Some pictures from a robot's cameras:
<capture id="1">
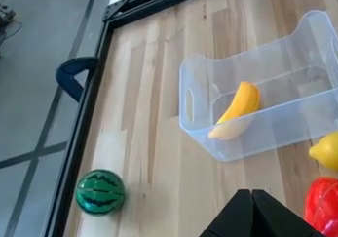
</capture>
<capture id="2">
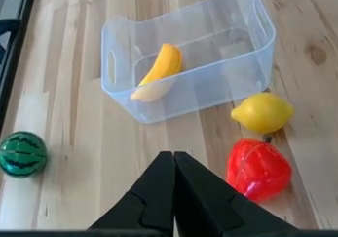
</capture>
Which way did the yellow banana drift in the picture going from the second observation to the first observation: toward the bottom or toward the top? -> toward the bottom
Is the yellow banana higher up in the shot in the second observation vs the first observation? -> yes
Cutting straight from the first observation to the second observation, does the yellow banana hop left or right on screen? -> left
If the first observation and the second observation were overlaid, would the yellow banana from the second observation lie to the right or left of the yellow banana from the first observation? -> left
